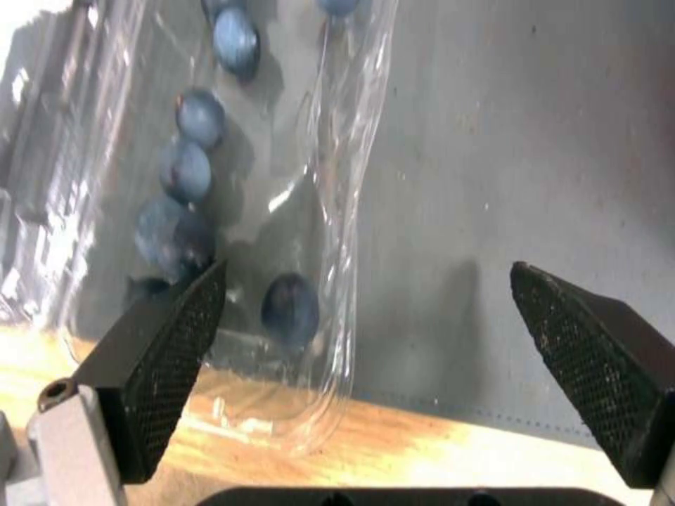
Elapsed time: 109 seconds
the surface at <645, 440> further from lens than the surface at <347, 131>
Write 1 for yes and 0 for no.
0
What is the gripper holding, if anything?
Nothing; its fingers are open
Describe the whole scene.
A clear plastic container with several round, dark blue berries sits on the left, next to and partly over a flat grey surface. Light-coloured wood shows along the lower part of the view. The two black, textured fingers of a gripper reach in from the left and right sides, spread apart.
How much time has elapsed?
109 seconds
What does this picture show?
A robot gripper with two dark textured fingers is open above a clear plastic container holding round, dark blue fruit that look like blueberries, beside a grey surface.
What depth does the camera see the surface at <335, 336> at? Report lengths in mm. No need to be exact.
The z-distance from the camera to the surface at <335, 336> is 140 mm.
